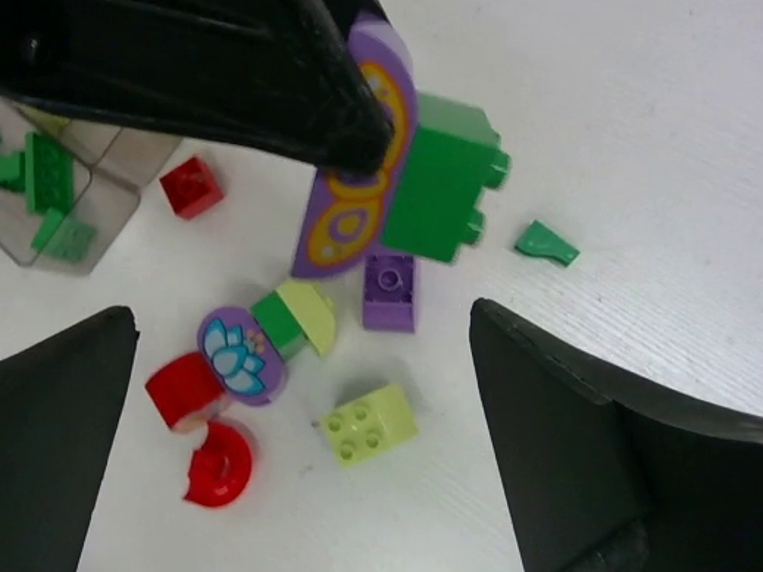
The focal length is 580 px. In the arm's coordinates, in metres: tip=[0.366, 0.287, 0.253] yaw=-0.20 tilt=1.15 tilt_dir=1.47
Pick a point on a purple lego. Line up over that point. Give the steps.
Purple lego: at (388, 303)
Where the gripper would land: (398, 365)
Gap right in the image ~ -0.001 m
Gap up in the image ~ 0.035 m
Image right, in the arm's axes = (cos(yaw), sin(yaw)) = (cos(-0.20), sin(-0.20)) = (0.980, -0.199)
Image up, in the arm's axes = (-sin(yaw), cos(yaw)) = (0.199, 0.980)
Move = gap right * image right + gap up * image up = -0.001 * (0.980, -0.199) + 0.035 * (0.199, 0.980) = (0.006, 0.034) m
Target = tip + move = (0.366, 0.287) + (0.006, 0.034) = (0.372, 0.321) m
Length of the move = sqrt(0.006**2 + 0.034**2) = 0.035 m
Lined up before the move (within 0.02 m)? 0.035 >= 0.02, so no
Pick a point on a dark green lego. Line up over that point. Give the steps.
Dark green lego: at (457, 159)
Where the gripper would land: (398, 365)
Gap right in the image ~ 0.042 m
Gap up in the image ~ 0.031 m
Image right, in the arm's axes = (cos(yaw), sin(yaw)) = (cos(-0.20), sin(-0.20)) = (0.980, -0.199)
Image up, in the arm's axes = (-sin(yaw), cos(yaw)) = (0.199, 0.980)
Move = gap right * image right + gap up * image up = 0.042 * (0.980, -0.199) + 0.031 * (0.199, 0.980) = (0.047, 0.022) m
Target = tip + move = (0.366, 0.287) + (0.047, 0.022) = (0.413, 0.309) m
Length of the move = sqrt(0.047**2 + 0.022**2) = 0.052 m
Lined up before the move (within 0.02 m)? 0.052 >= 0.02, so no
